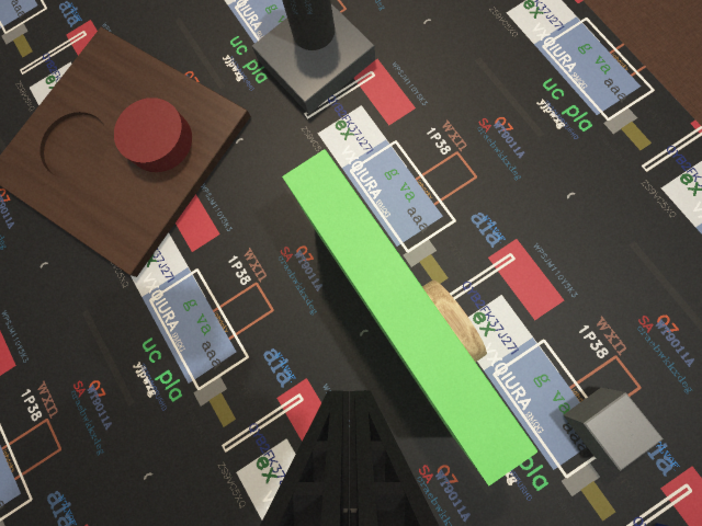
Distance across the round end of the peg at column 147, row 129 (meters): 0.050
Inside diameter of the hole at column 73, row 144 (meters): 0.054
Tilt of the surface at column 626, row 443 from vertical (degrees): 90
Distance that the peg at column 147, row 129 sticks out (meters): 0.017
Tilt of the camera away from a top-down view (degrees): 12
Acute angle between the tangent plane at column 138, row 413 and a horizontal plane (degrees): 0
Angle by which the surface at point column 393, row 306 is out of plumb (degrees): 90
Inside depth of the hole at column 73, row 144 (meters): 0.004
